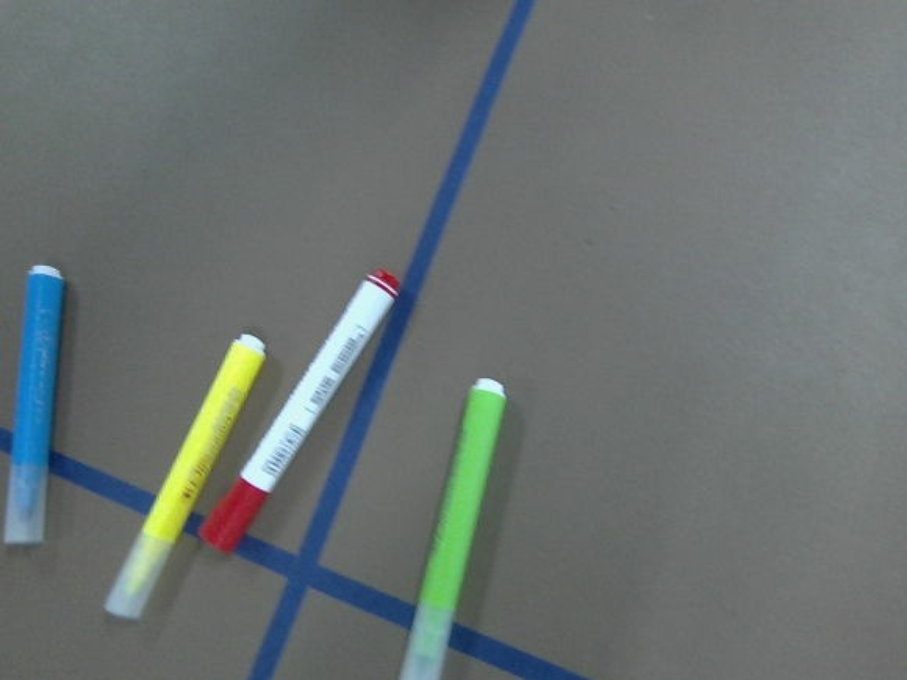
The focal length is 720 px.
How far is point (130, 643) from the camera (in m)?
0.313
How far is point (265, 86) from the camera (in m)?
0.383
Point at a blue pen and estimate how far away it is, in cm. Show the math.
Pixel: (43, 305)
Endpoints: (23, 543), (46, 265)
Span in the image = √((46 − 23)² + (543 − 265)²) = 279 px
Real span ≈ 13.3 cm
Distance from the camera = focal length × real span / span in the image = 720 × 13.3 / 279 = 34.3 cm
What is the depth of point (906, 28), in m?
0.363
